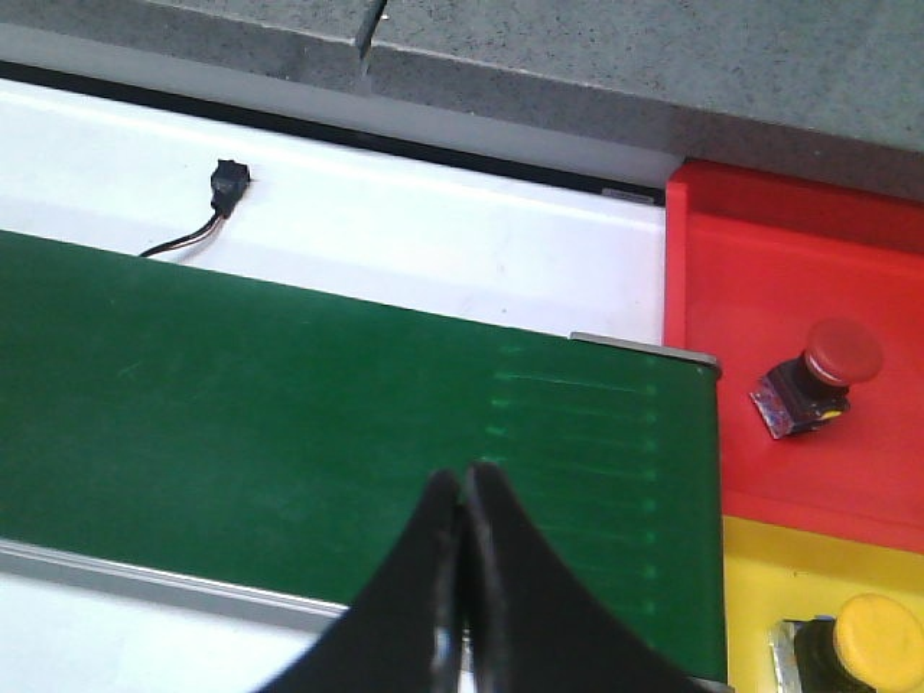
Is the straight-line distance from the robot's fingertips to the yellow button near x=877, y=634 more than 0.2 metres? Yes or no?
yes
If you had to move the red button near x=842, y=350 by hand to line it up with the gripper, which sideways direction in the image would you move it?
left
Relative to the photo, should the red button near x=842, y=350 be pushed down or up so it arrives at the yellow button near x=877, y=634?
down
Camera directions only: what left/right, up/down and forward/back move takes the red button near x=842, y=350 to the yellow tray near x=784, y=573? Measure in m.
left 0.02 metres, then down 0.12 metres, then forward 0.01 metres
